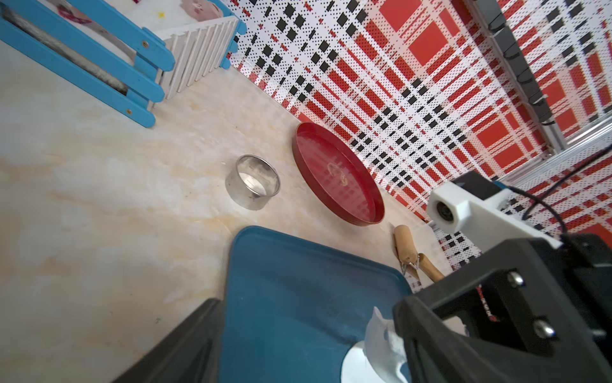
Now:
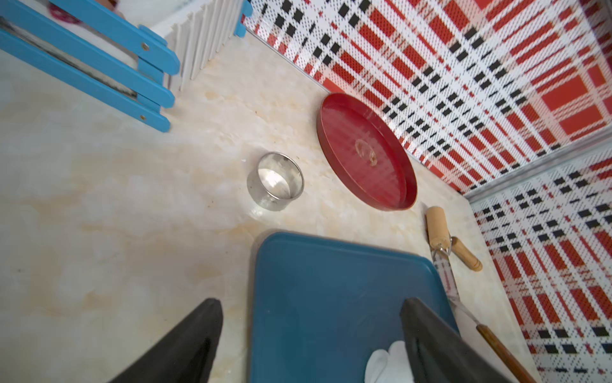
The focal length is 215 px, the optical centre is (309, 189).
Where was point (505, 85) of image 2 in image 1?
[448, 125]
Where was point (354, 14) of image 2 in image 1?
[324, 62]
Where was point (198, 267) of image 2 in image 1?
[170, 249]
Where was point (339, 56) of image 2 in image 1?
[312, 95]
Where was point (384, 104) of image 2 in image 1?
[352, 138]
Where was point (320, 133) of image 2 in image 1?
[295, 151]
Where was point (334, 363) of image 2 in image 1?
[309, 357]
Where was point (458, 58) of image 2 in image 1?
[409, 102]
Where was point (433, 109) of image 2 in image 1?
[394, 143]
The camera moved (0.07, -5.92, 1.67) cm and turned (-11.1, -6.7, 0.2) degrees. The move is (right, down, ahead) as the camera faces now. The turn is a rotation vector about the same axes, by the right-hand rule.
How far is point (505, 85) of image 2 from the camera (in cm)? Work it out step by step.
Same point in image 1: (448, 125)
Lens distortion: small, but non-square pixels can throw off triangulation
Depth by eye: about 55.2 cm
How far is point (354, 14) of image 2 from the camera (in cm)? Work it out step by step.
Same point in image 1: (324, 62)
Lens distortion: small, but non-square pixels can throw off triangulation
Depth by eye: about 47.9 cm
